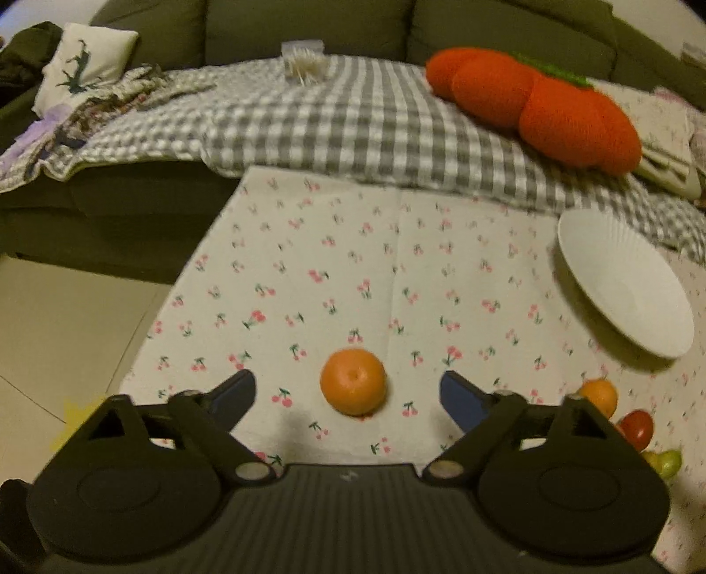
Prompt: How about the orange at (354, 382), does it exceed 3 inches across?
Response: No.

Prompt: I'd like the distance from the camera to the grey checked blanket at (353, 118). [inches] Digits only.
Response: 13.9

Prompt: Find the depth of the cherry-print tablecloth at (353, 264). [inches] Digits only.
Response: 11.3

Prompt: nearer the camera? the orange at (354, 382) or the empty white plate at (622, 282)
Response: orange

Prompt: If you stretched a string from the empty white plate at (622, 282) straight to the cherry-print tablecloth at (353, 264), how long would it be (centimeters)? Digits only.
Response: 32.0

